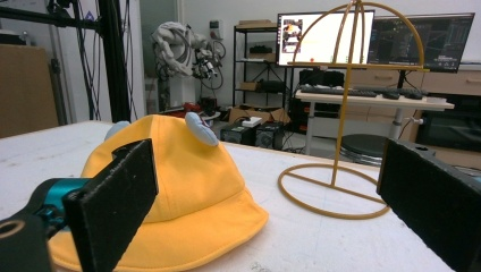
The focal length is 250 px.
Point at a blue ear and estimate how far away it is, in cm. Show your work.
Location: (197, 127)
Opposite edges: (186, 113), (213, 145)
Span in the image = sqrt((213 - 186)^2 + (145 - 113)^2) = 42 px
Real span ≈ 4.3 cm
Depth = focal length * real span / span in the image = 250 * 4.3 / 42 = 25.6 cm
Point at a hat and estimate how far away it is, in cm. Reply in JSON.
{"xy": [205, 217], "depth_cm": 23.4}
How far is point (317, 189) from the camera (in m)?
0.36
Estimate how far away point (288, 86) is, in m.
3.23
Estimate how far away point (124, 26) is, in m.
1.39
